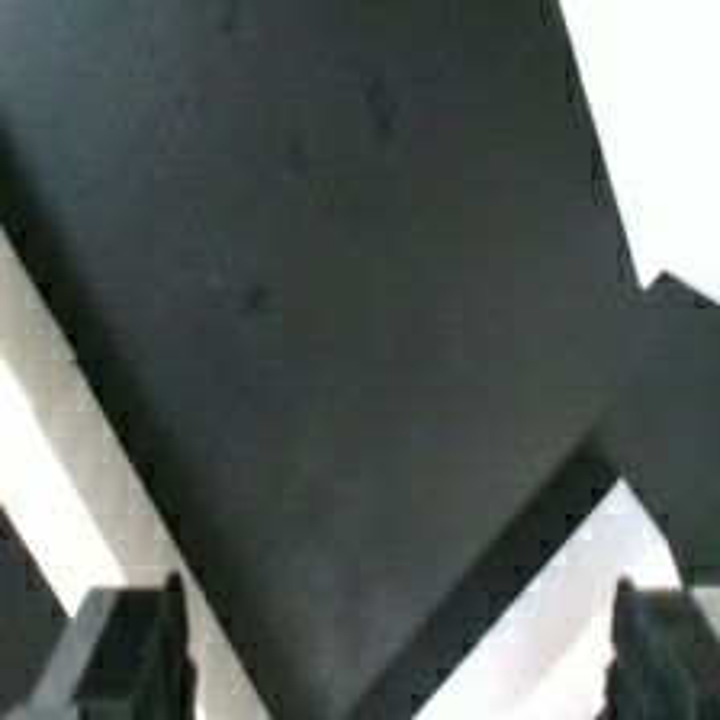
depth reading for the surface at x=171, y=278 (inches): 7
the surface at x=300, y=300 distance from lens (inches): 7
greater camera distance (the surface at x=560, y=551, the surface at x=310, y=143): surface at x=560, y=551
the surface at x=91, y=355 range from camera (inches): 7
